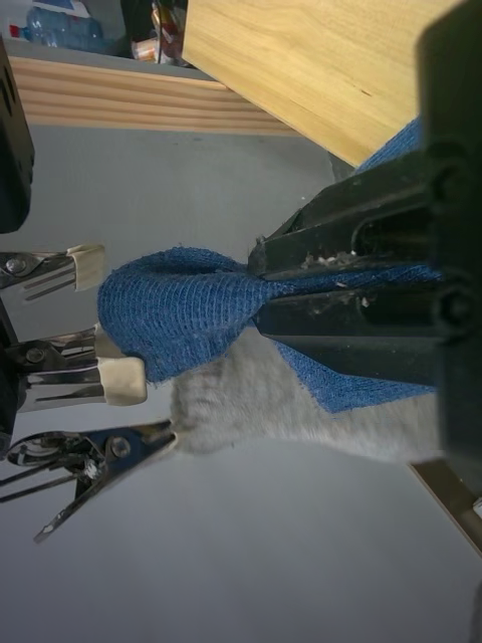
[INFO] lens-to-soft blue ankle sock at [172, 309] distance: 9.5 cm
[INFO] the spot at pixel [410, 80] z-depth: 21.5 cm
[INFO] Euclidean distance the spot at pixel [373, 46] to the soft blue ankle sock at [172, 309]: 22.9 cm
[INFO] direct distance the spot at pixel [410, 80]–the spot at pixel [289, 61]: 10.6 cm
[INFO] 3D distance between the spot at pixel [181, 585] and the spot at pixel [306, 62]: 78.2 cm
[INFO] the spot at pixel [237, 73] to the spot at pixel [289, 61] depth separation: 5.3 cm
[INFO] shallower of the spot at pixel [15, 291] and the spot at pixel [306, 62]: The spot at pixel [15, 291]
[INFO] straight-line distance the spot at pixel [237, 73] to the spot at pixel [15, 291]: 29.3 cm
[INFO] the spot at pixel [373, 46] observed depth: 23.0 cm
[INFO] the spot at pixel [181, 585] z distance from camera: 68.4 cm
